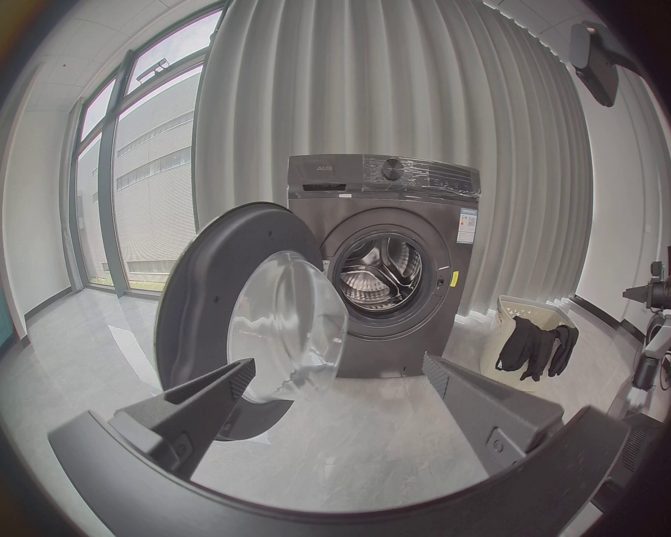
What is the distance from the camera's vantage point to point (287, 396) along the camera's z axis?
24.3 centimetres

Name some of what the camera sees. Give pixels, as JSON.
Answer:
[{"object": "tall window", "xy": [146, 175]}]

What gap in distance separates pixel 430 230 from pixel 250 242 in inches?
19.26

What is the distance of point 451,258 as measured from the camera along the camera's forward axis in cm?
51.8

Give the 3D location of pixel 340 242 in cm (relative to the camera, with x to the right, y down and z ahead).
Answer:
(1.6, -7.6, 53.6)

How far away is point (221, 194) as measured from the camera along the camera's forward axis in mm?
865

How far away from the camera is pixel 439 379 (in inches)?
3.11

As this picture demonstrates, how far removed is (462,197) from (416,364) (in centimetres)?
64.8

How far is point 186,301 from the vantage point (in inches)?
6.23

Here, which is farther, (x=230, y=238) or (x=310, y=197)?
(x=310, y=197)

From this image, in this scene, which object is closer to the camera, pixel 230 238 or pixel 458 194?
pixel 230 238

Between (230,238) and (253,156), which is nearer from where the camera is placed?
(230,238)

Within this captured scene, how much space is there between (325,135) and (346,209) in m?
0.591

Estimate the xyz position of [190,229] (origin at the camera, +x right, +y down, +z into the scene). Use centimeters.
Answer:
(-110.7, -29.7, 115.2)

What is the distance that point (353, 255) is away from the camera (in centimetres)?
81.8

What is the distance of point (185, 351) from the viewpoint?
149mm

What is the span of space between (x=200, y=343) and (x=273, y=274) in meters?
0.149

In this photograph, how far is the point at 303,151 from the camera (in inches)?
31.06
